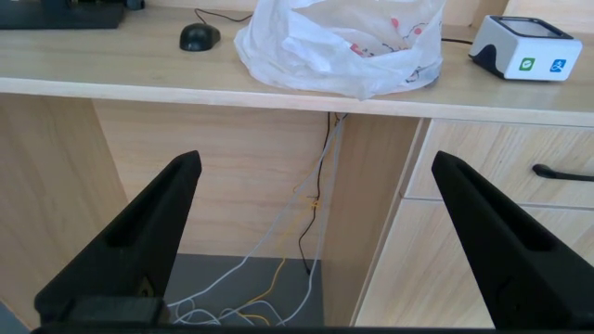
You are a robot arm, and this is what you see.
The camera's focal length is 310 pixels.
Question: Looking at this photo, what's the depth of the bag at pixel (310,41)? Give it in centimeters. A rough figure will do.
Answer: 28 centimeters

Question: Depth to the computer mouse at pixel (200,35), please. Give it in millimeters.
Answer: 480 millimeters

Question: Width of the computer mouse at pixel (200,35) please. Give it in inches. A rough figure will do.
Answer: 3 inches

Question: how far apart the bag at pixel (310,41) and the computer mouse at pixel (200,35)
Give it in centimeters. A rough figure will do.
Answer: 27 centimeters

